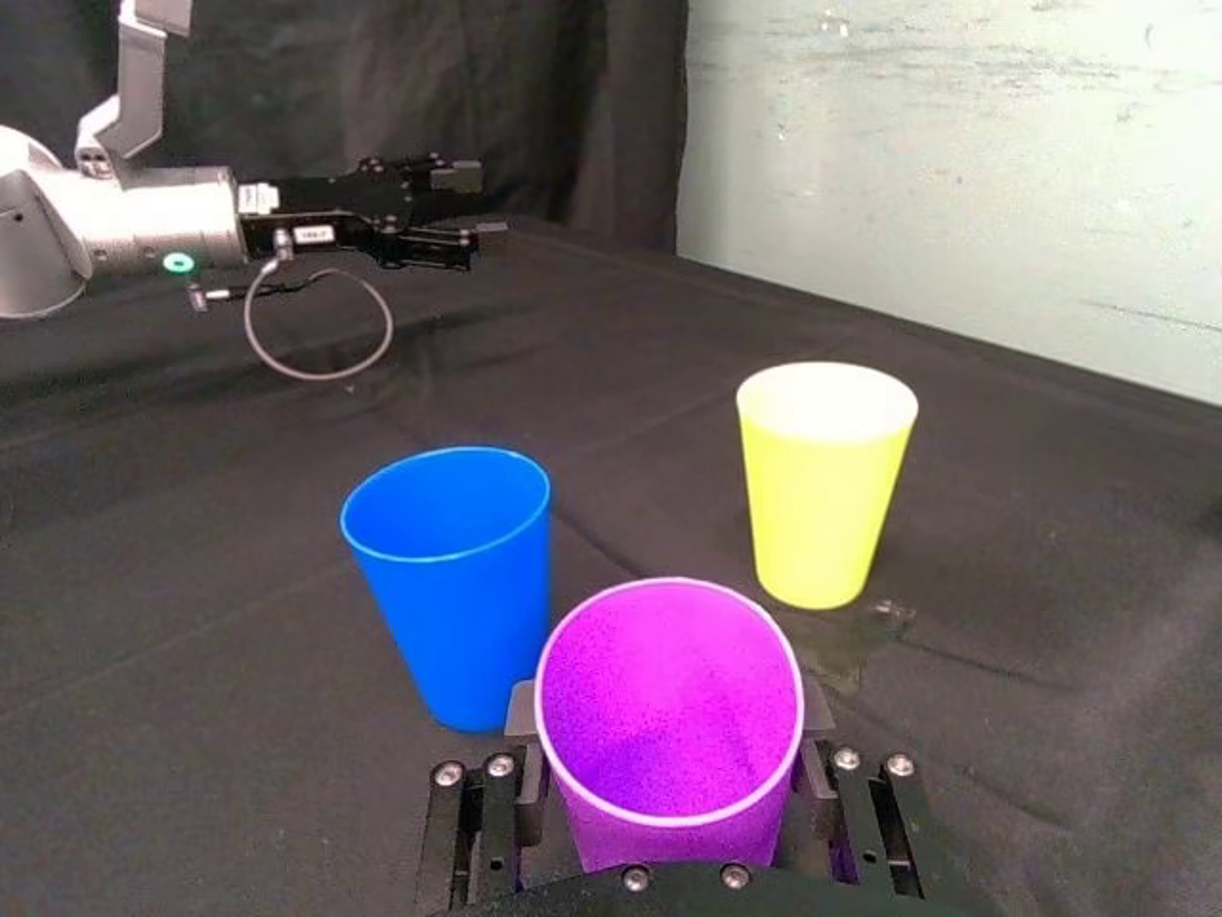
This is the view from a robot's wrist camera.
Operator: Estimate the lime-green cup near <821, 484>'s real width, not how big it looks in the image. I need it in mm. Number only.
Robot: 52
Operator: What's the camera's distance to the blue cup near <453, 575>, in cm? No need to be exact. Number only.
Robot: 21
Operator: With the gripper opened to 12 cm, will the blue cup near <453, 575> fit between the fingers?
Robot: yes
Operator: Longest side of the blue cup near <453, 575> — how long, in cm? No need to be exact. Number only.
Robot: 9
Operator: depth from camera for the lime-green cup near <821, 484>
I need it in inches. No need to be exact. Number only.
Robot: 10
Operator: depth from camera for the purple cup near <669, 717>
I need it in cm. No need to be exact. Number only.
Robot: 19
